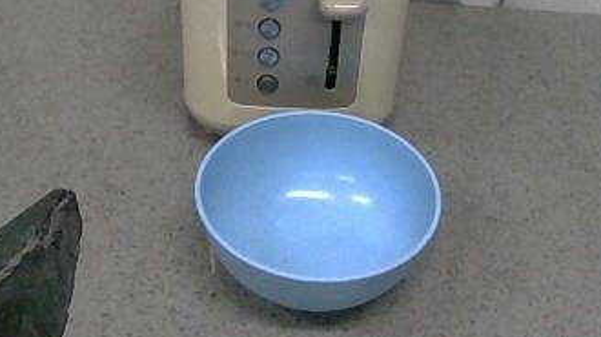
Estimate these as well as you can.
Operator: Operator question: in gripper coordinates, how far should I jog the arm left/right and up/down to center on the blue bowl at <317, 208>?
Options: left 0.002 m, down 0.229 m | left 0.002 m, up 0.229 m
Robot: left 0.002 m, down 0.229 m
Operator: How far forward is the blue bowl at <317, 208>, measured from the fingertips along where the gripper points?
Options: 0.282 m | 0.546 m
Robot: 0.282 m
